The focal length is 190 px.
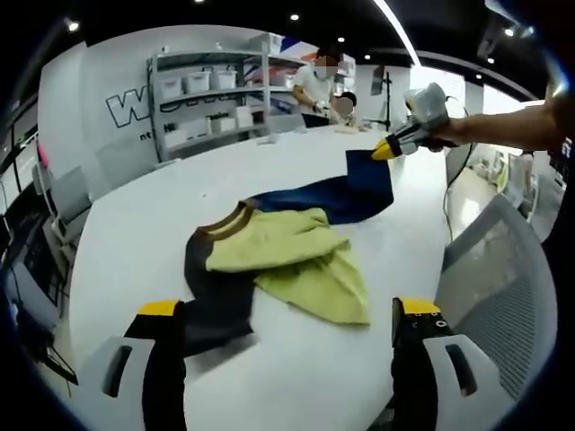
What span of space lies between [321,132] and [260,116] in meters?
1.932

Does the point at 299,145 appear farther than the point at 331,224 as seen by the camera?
Yes

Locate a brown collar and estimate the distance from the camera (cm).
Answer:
(225, 224), 38.3 cm

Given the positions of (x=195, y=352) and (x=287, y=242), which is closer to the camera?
(x=195, y=352)

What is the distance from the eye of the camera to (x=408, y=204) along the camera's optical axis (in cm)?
44.6

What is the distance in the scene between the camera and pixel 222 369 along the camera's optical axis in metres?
0.155

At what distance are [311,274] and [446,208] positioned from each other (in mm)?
473

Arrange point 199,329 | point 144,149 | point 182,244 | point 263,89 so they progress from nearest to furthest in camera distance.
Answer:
point 199,329 < point 182,244 < point 144,149 < point 263,89

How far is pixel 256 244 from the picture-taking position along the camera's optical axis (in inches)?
11.70

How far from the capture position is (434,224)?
0.368 metres

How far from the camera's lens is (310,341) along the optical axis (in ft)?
0.626

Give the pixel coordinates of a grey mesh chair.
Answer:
(503,287)

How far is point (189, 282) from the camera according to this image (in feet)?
0.822

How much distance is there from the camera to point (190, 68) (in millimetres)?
1819

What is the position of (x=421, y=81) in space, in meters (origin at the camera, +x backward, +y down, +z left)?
(-3.197, -3.562, -3.477)

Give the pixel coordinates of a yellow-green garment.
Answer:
(296, 260)

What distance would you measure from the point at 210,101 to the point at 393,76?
4801 millimetres

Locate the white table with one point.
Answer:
(135, 224)

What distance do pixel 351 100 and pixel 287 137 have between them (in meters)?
1.222

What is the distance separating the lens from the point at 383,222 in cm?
38.5

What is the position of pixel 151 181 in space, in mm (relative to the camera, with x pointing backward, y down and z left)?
(-683, -151, 628)
